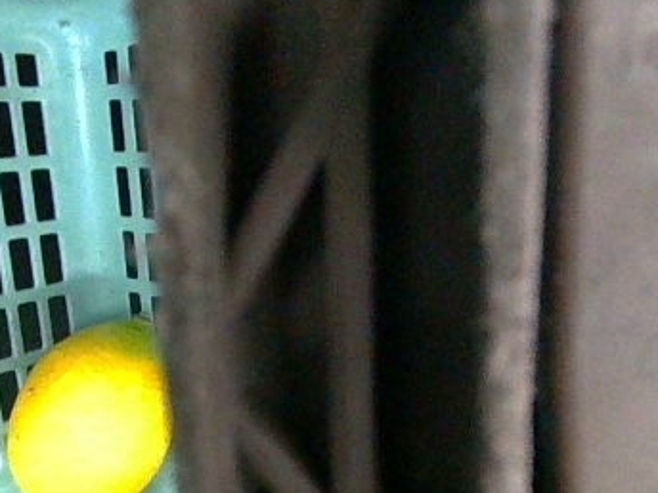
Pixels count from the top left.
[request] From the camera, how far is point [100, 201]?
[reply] 335 mm
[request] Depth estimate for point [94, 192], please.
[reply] 336 mm
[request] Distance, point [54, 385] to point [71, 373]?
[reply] 8 mm
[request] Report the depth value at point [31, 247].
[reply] 326 mm
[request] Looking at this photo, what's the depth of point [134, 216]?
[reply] 329 mm
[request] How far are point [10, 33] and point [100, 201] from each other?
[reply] 76 mm
